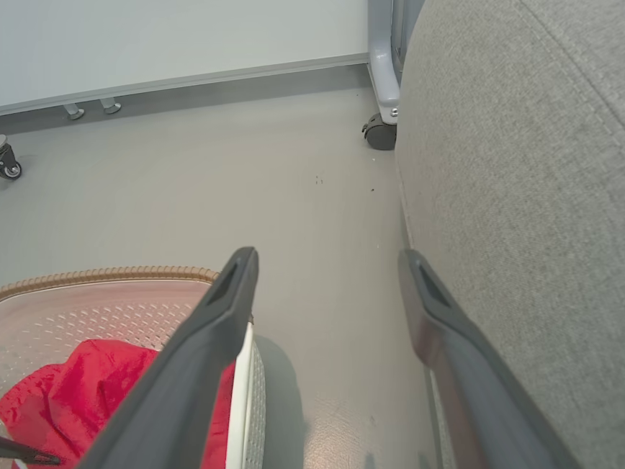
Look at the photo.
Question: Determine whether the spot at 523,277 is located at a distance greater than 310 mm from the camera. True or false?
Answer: False.

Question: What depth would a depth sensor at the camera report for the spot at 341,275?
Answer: 478 mm.

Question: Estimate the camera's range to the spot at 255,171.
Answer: 624 mm.

